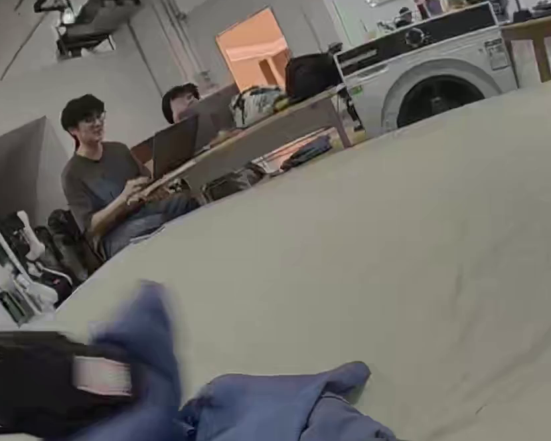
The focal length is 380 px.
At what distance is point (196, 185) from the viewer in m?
1.833

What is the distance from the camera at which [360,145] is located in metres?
1.070

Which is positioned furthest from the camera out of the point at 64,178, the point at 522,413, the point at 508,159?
the point at 64,178

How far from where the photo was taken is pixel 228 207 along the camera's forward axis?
116.9 centimetres

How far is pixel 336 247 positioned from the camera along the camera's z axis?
48.1 centimetres

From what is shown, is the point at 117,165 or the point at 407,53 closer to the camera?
the point at 407,53

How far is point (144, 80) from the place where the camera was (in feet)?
20.373

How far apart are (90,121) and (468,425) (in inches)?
80.84

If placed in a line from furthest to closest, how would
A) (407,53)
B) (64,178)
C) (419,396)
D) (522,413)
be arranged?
(64,178), (407,53), (419,396), (522,413)

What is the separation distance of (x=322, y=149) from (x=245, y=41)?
5.039 metres

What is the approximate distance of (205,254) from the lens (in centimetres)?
79.3

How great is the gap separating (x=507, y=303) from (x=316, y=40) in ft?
20.868

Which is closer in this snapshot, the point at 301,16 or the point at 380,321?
the point at 380,321

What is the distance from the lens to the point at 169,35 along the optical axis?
5945 millimetres

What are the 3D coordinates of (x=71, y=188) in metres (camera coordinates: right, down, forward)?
(-1.089, -0.194, 1.865)

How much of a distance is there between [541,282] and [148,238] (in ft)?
4.686

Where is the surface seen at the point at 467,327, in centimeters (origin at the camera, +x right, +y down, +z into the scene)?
(13.5, 7.6, 23.7)

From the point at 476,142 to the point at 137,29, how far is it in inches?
267.17

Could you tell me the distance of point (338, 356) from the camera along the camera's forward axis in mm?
288

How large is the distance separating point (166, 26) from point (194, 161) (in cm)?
561.0

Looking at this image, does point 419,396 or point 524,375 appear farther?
point 419,396

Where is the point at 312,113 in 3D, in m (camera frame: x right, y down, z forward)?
(0.117, -0.383, 1.327)

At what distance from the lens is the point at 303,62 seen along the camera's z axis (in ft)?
4.533
